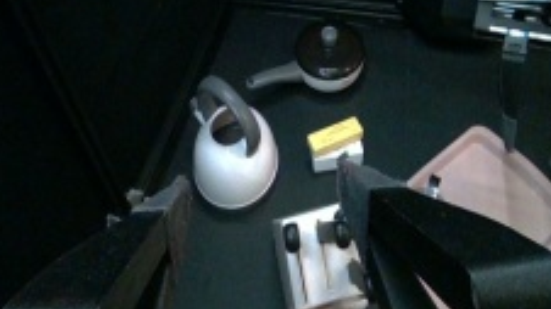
- Measuring each object's horizontal distance from the right edge of the image, which is farther, the yellow block at 347,132 or the kettle at 235,154?
= the kettle
- Which way would you flick the yellow block at 347,132, left or right from the camera's view, to widen its gap to the kettle at 235,154?
= right
